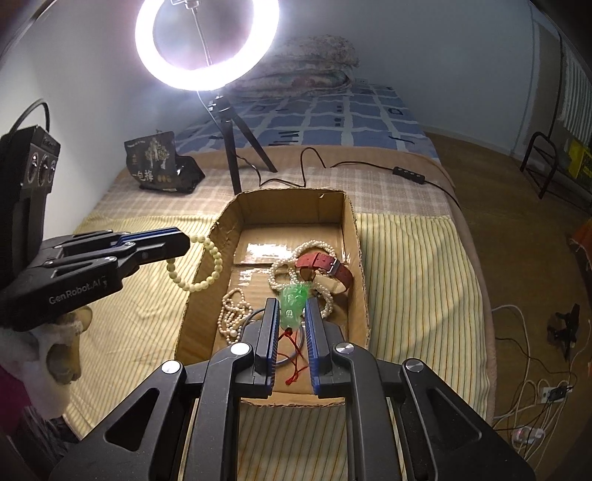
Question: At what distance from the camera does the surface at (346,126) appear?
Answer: 636mm

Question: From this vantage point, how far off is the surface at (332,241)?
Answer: 315mm

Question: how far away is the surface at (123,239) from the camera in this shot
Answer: 136mm

